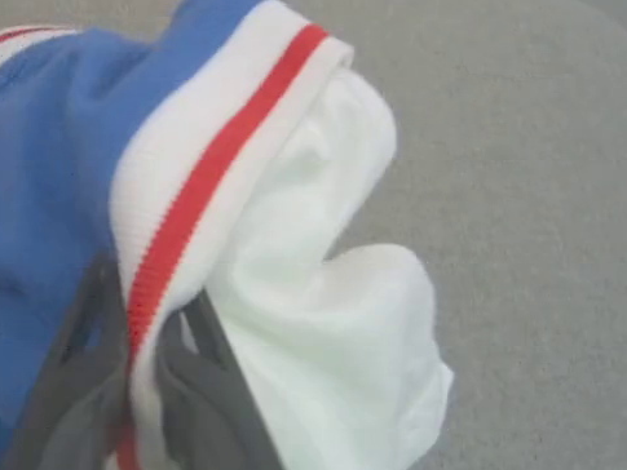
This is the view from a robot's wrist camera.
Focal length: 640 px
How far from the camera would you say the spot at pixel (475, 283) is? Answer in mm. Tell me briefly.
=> It's about 283 mm away.
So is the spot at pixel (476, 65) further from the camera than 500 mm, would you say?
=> no
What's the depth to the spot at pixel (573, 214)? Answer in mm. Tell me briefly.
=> I'd estimate 324 mm.
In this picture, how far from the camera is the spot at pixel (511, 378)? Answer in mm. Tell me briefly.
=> 269 mm from the camera.
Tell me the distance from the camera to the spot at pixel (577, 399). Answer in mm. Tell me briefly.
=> 279 mm.
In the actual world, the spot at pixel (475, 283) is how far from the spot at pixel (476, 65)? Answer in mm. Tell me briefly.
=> ~126 mm
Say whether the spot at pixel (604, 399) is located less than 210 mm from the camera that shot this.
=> no
